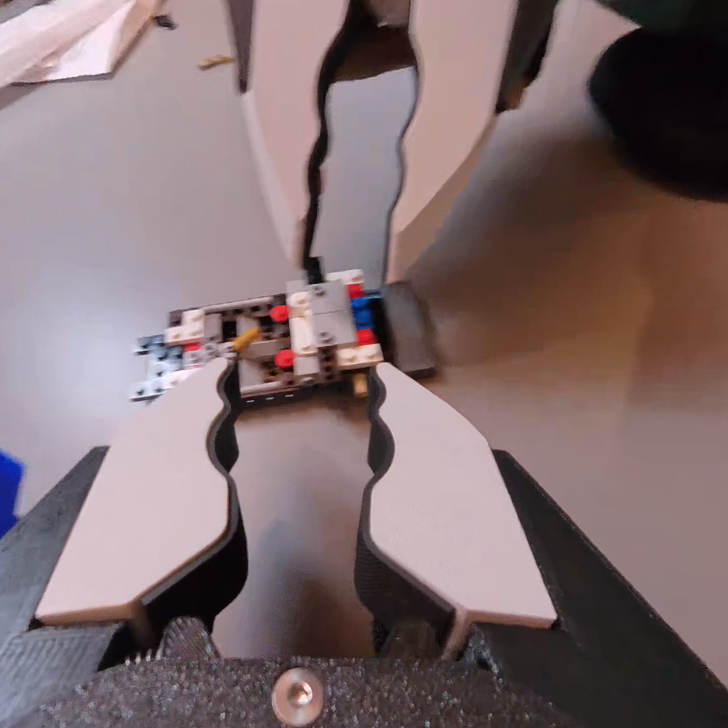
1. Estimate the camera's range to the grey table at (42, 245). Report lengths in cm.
23.5 cm
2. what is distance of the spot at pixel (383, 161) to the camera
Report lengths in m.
0.266 m
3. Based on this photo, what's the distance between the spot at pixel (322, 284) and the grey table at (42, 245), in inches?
7.1 in
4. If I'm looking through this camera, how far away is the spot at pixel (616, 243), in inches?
8.9 in
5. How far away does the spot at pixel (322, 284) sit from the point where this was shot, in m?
0.185 m
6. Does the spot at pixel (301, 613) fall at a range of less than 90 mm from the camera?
no
